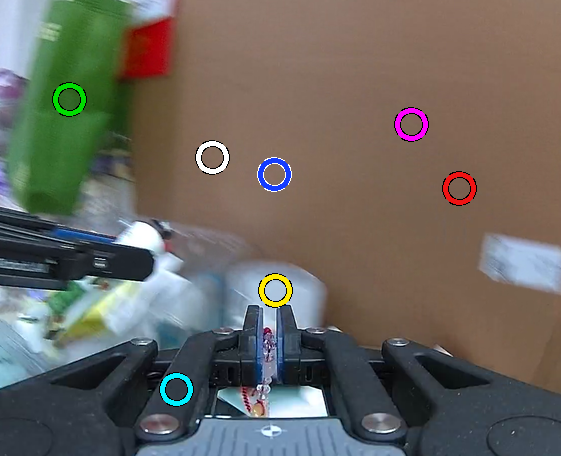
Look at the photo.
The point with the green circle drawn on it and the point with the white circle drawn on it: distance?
about 241mm

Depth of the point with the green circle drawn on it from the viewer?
about 472mm

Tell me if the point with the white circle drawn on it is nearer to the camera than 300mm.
no

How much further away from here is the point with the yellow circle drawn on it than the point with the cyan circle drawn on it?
about 299mm

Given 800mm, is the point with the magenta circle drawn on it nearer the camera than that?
yes

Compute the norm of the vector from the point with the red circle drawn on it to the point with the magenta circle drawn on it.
about 75mm

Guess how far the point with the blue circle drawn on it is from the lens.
about 446mm

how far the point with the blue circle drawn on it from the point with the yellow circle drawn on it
about 149mm

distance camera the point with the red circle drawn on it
about 325mm

